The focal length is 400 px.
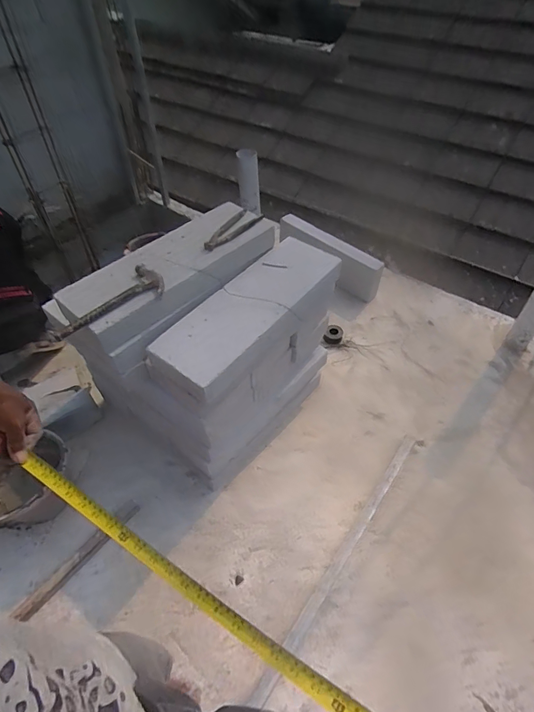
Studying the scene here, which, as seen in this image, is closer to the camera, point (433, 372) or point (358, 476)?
point (358, 476)

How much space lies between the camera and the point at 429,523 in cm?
128.1

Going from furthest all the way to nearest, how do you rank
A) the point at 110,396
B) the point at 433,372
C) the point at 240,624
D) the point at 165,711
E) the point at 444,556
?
the point at 433,372
the point at 110,396
the point at 444,556
the point at 165,711
the point at 240,624

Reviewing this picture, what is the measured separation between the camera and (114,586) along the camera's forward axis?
1.176 m

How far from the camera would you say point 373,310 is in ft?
6.190

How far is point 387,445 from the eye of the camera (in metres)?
1.446

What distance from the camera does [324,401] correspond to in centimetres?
157.0

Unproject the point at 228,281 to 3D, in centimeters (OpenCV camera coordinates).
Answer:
(-10.6, -20.6, 110.1)

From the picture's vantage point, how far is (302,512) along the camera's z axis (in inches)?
51.46

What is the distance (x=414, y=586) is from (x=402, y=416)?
1.884 ft

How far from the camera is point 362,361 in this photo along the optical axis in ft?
5.594

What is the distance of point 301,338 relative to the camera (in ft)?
4.101

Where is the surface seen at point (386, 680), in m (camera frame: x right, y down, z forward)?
(0.312, 0.848, 1.047)

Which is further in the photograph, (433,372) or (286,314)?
(433,372)

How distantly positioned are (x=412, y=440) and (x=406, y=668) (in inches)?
26.42

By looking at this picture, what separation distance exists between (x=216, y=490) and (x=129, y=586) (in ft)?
1.192

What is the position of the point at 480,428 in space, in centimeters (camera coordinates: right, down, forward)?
(78.7, 26.8, 147.6)

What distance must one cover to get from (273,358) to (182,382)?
31.5 cm

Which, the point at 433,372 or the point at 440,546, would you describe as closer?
the point at 440,546

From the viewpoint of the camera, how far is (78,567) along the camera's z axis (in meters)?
1.188

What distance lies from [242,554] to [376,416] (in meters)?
0.697

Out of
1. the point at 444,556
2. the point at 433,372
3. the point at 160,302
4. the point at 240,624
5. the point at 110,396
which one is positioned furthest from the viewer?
the point at 433,372

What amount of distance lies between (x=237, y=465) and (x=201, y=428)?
38.3 cm
